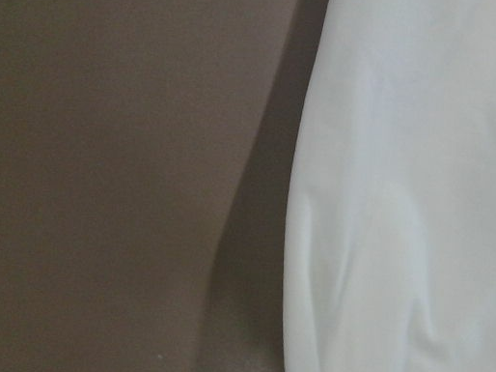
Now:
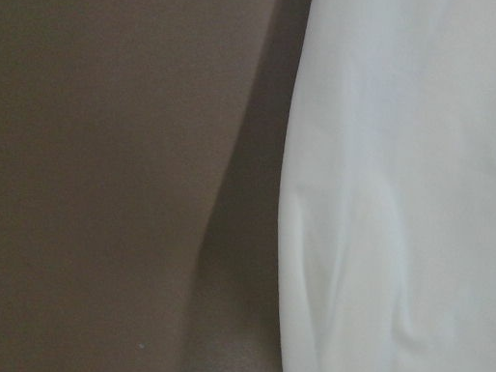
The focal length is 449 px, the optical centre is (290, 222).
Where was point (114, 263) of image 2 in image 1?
[126, 273]
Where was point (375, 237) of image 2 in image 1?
[394, 243]
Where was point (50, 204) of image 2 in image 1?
[61, 214]
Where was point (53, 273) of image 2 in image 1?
[65, 285]
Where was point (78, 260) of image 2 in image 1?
[90, 271]
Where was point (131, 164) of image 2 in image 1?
[142, 172]
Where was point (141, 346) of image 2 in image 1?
[155, 357]
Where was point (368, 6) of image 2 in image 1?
[384, 3]
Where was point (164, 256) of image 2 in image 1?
[177, 266]
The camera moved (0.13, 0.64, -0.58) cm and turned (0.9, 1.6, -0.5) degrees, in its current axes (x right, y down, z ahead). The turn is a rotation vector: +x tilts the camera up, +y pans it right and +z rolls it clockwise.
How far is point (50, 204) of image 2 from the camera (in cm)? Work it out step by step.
Match in image 1: (61, 214)
Lens distortion: small
Without the rotation = (61, 214) rotated by (-0.9, -1.6, 0.5) degrees = (45, 219)
Disparity in y = 219 - 204 = 15 px
Pixels from centre = 219 - 222 = -3 px
Depth = (focal length * move down - pixels from centre * move ahead) / disparity = (449 * 0.64 - (-3) * (-0.58)) / 15 = (287.36 - 1.74) / 15 = 285.62 / 15 = 19.0 cm
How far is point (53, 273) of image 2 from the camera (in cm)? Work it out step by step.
Match in image 1: (65, 285)
Lens distortion: small
Without the rotation = (65, 285) rotated by (-0.9, -1.6, 0.5) degrees = (48, 291)
Disparity in y = 291 - 273 = 18 px
Pixels from centre = 291 - 222 = 69 px
Depth = (focal length * move down - pixels from centre * move ahead) / disparity = (449 * 0.64 - 69 * (-0.58)) / 18 = (287.36 - (-40.02)) / 18 = 327.38 / 18 = 18.2 cm
